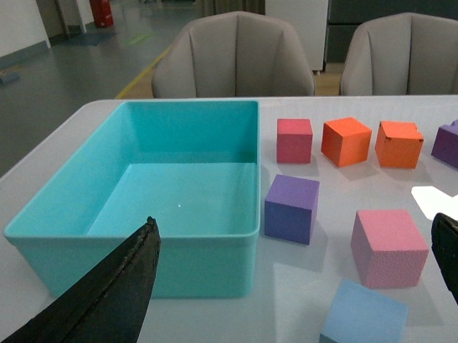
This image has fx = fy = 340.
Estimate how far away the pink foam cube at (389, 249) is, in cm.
36.6
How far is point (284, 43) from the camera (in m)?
0.965
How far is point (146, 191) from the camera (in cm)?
51.8
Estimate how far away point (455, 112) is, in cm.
77.5
